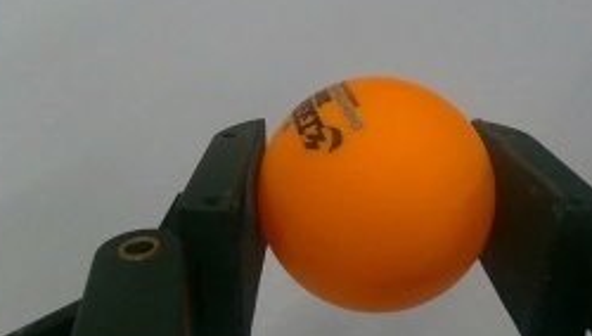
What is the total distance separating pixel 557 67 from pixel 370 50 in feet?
0.31

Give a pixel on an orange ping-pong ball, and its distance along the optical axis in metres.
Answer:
(375,192), 0.079 metres

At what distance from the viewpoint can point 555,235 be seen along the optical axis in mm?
73

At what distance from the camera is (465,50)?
9.35 inches

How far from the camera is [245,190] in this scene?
8.6 cm

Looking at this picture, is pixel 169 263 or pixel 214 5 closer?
pixel 169 263

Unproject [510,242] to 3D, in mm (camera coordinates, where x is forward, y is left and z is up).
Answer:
(86, -36, -13)

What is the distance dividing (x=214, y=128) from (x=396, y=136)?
0.13 meters

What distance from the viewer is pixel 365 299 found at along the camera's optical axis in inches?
3.34

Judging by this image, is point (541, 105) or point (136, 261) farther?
point (541, 105)

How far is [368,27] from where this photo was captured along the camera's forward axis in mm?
235

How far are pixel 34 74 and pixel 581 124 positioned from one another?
235 mm

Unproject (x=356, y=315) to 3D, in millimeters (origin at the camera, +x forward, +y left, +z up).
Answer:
(181, -21, -52)

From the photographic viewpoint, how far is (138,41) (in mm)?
215

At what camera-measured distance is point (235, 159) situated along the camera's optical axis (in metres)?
0.09

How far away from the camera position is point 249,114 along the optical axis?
208 mm

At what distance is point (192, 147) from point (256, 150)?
106 mm

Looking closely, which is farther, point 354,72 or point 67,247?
point 354,72
